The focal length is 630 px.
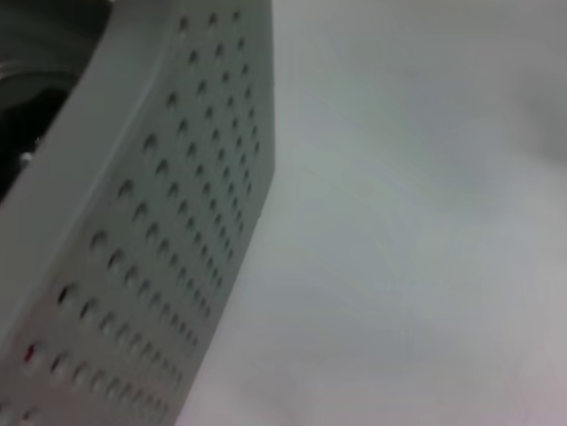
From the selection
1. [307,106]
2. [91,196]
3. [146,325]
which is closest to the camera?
[91,196]

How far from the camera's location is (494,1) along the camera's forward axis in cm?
28.9

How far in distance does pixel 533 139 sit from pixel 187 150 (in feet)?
0.57

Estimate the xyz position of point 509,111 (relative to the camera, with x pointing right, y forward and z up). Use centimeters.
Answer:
(9.5, 26.4, 4.3)

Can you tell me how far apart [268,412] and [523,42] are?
0.19 metres

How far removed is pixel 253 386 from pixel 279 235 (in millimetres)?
58

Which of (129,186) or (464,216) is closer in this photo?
(129,186)

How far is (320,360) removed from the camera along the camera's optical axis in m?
0.23

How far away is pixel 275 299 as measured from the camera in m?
0.23

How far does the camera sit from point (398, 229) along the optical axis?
0.24m

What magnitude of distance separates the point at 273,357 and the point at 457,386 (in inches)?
2.56

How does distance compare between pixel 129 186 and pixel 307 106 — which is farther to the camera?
pixel 307 106

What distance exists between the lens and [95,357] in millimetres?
125

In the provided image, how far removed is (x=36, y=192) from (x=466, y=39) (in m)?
0.24

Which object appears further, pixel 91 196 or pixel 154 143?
pixel 154 143

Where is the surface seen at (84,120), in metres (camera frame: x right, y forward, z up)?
(-0.030, 0.094, 0.014)

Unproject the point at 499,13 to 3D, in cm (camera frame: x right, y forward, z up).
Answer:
(9.8, 28.6, 9.1)

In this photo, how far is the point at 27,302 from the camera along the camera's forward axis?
8.3cm

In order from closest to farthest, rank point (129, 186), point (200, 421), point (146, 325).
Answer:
point (129, 186)
point (146, 325)
point (200, 421)

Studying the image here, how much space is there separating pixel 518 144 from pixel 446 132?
29mm

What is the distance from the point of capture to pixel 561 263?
236 millimetres

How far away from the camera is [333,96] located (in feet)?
0.89

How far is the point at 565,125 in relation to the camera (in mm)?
260
